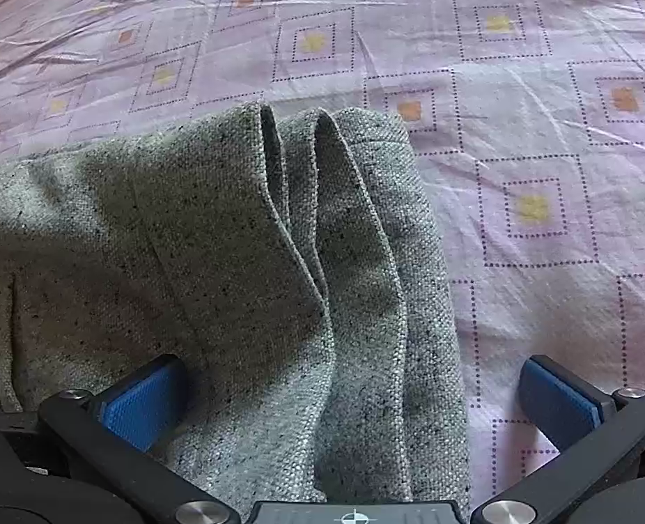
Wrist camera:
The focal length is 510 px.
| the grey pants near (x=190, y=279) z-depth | 13.1 cm |
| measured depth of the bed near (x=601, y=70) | 16.2 cm |
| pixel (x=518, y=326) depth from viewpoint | 14.0 cm |
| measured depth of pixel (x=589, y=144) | 15.3 cm |
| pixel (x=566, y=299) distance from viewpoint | 13.7 cm |
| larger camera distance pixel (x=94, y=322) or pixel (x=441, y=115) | pixel (x=441, y=115) |
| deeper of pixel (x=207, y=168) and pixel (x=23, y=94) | pixel (x=23, y=94) |
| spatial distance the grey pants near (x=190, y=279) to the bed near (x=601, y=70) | 15.7 cm |
